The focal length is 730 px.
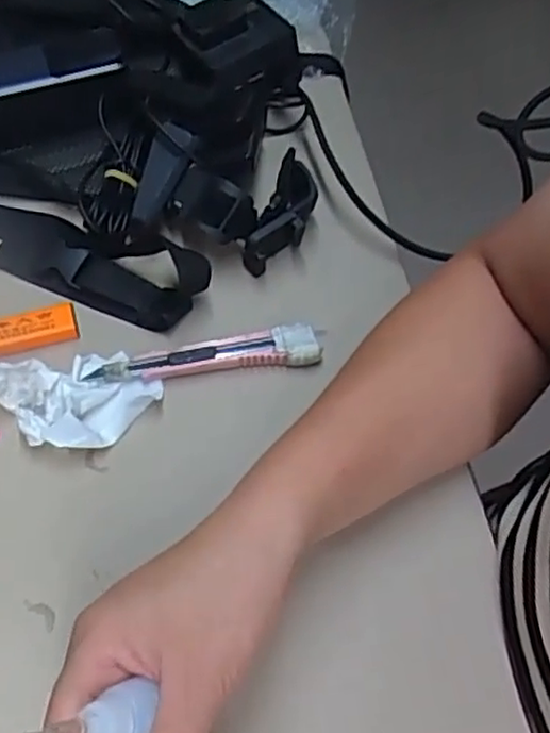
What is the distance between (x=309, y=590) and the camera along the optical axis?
358mm

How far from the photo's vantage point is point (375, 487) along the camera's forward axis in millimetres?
341

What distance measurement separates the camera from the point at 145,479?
15.55 inches

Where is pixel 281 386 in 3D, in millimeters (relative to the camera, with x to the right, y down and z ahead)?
(3, 12, 428)

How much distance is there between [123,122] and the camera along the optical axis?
1.729 ft

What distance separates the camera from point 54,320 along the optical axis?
43.4 cm

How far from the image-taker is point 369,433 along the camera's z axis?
33.7 centimetres

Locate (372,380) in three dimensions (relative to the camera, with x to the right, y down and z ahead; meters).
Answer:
(0.046, 0.007, 0.354)

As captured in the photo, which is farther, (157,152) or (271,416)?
(157,152)

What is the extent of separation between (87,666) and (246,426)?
18.2 cm

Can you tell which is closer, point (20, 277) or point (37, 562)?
point (37, 562)

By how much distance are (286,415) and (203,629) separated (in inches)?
6.69

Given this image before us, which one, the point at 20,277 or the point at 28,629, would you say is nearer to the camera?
the point at 28,629

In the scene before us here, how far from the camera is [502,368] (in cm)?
36.1

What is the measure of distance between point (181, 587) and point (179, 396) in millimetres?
161

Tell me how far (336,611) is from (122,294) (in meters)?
0.227

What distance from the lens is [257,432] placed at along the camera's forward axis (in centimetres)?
41.7

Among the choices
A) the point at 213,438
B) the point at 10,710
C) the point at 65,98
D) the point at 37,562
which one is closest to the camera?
the point at 10,710

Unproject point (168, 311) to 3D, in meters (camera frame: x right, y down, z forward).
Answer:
(-0.065, -0.033, 0.436)

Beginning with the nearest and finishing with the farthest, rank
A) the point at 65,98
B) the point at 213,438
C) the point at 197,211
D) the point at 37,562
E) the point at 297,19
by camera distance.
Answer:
the point at 37,562
the point at 213,438
the point at 197,211
the point at 65,98
the point at 297,19

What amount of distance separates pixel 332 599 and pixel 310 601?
1.1 centimetres

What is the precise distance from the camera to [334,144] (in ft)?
2.107

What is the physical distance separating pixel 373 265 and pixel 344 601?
21.9cm
